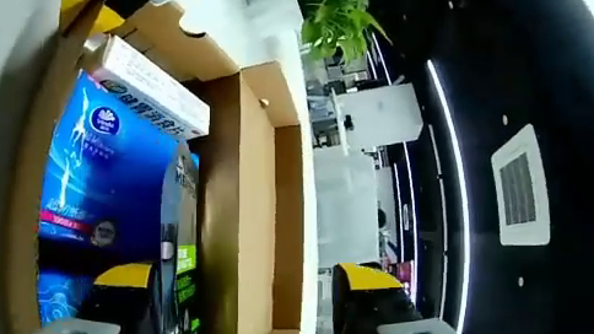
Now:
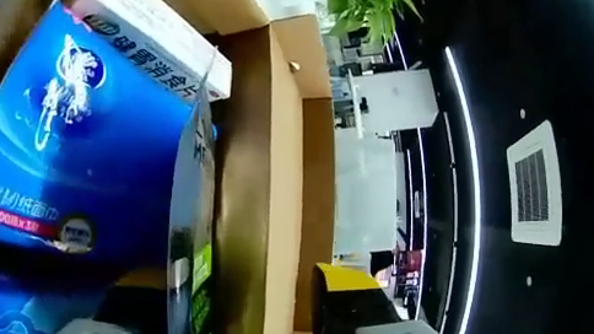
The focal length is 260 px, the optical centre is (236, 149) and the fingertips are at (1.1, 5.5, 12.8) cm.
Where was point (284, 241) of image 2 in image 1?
[256, 251]
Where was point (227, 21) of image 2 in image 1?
[205, 71]
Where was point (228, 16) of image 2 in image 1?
[206, 67]
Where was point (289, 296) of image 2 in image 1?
[265, 296]
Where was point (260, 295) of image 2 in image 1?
[235, 293]
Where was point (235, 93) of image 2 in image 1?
[212, 130]
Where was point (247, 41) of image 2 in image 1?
[221, 87]
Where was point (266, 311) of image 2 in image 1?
[239, 307]
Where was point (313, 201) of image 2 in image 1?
[284, 218]
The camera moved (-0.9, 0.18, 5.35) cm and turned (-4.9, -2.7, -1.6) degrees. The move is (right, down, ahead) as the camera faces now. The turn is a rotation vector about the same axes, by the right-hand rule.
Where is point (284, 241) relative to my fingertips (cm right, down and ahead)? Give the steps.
Match in image 1: (256, 251)
Lens distortion: too large to triangulate
Depth by eye ≈ 19.1 cm
Right of the camera ≈ 3.7 cm
Down from the camera ≈ 7.1 cm
From the fingertips = (right, down, depth) − fingertips = (3.7, 7.1, 19.1) − (1.1, 5.5, 12.8) = (2.6, 1.6, 6.3) cm
Between the fingers? no
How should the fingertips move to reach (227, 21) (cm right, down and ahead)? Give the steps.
Match in image 1: (205, 71)
Lens distortion: too large to triangulate
Depth by eye ≈ 18.2 cm
Right of the camera ≈ -0.7 cm
Down from the camera ≈ -9.9 cm
From the fingertips = (right, down, depth) − fingertips = (-0.7, -9.9, 18.2) − (1.1, 5.5, 12.8) = (-1.8, -15.4, 5.4) cm
Between the fingers? no
